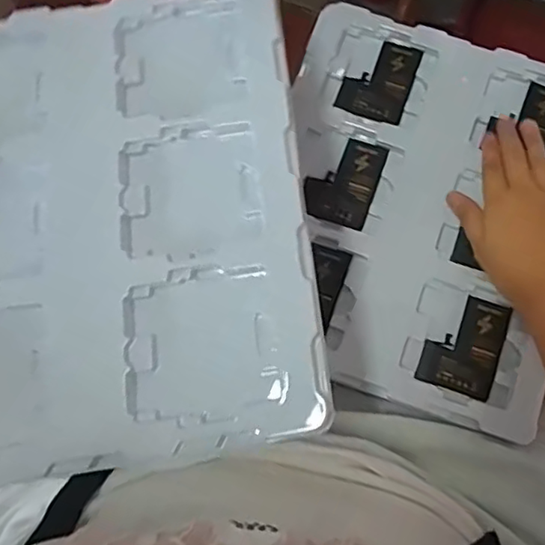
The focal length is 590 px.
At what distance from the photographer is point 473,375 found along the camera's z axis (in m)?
0.464

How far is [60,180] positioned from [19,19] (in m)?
0.129

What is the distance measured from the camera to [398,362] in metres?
0.474

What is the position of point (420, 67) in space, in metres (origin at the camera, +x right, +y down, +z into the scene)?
(0.132, -0.183, 0.501)

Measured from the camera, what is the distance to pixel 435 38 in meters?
0.497

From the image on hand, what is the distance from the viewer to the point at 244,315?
1.235ft

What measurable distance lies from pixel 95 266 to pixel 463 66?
33.9cm

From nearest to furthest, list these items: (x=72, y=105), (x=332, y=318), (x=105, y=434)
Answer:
1. (x=105, y=434)
2. (x=72, y=105)
3. (x=332, y=318)

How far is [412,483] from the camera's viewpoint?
0.372 metres

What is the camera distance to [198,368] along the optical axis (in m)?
0.377

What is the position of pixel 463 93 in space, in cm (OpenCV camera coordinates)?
(16.7, -15.7, 48.9)

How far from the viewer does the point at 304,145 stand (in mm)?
511

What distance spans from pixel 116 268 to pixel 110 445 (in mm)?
104

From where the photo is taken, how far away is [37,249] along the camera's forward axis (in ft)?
1.321

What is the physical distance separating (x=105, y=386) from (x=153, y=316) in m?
0.048

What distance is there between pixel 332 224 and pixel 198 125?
0.482ft

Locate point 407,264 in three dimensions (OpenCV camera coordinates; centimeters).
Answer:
(11.3, -0.7, 48.0)

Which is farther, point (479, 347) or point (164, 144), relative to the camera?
point (479, 347)

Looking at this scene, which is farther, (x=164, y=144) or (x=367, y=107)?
(x=367, y=107)

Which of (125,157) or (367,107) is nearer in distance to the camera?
(125,157)

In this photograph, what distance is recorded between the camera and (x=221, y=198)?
0.395 metres

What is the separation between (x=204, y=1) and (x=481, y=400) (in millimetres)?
368

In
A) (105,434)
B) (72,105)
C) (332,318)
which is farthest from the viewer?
(332,318)
